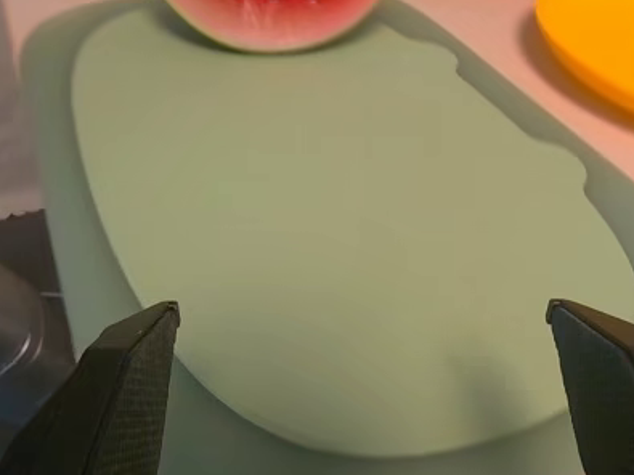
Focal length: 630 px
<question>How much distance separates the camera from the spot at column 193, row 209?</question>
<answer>~9.1 in.</answer>
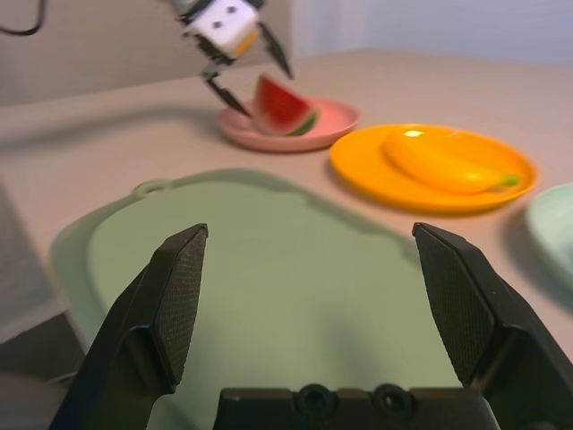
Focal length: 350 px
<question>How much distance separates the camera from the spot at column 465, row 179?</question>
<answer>~12.8 in.</answer>
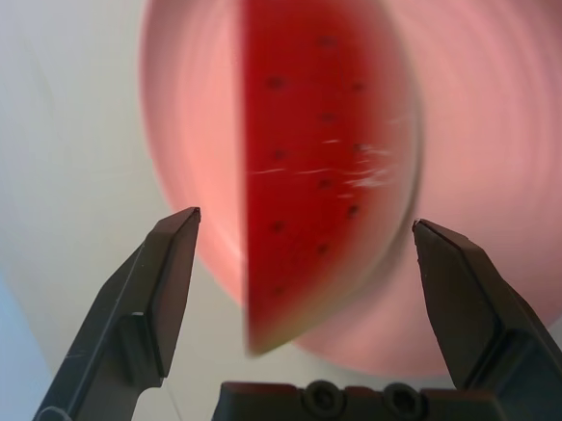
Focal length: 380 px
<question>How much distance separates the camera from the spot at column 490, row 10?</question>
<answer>~4.6 in.</answer>
